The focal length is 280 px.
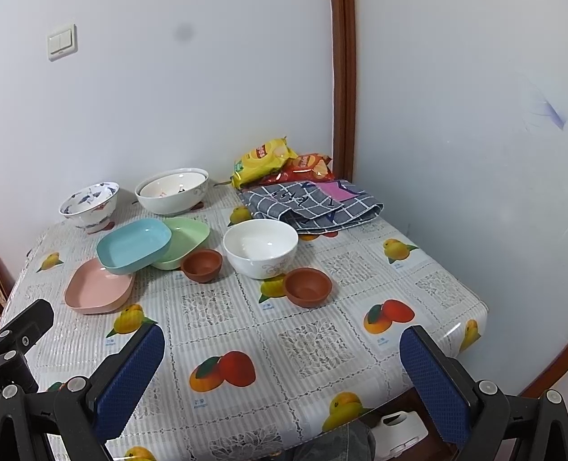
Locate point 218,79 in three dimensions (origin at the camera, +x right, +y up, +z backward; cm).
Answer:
(-18.1, 42.1, -67.7)

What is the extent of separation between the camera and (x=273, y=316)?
0.39 meters

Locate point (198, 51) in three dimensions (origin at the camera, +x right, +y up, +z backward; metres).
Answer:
(-0.230, 0.490, -0.617)

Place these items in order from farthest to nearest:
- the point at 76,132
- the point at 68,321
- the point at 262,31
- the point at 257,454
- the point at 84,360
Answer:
1. the point at 262,31
2. the point at 76,132
3. the point at 68,321
4. the point at 84,360
5. the point at 257,454

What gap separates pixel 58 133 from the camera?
1.813 ft

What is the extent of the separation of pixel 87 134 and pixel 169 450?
76.5 cm

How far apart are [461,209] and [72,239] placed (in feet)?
3.12

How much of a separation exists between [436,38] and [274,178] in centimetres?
55.4

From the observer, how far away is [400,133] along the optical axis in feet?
2.15

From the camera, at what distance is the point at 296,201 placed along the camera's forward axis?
623 mm

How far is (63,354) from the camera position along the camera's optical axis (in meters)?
0.30

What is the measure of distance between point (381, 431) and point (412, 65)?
932 mm

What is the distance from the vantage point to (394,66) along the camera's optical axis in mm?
595

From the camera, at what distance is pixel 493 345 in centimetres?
46.3

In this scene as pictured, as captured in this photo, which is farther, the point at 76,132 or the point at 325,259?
the point at 76,132

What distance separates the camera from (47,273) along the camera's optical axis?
0.46 m

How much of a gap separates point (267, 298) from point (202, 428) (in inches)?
8.58

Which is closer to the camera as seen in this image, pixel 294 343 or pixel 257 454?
pixel 257 454

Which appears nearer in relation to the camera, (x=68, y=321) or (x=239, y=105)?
(x=68, y=321)

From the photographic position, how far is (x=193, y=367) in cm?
31.0

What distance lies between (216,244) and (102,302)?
0.25m

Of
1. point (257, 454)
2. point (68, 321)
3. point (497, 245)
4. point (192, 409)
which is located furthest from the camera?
point (497, 245)

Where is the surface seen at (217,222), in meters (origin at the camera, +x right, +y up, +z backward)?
(-0.149, 0.020, -0.615)
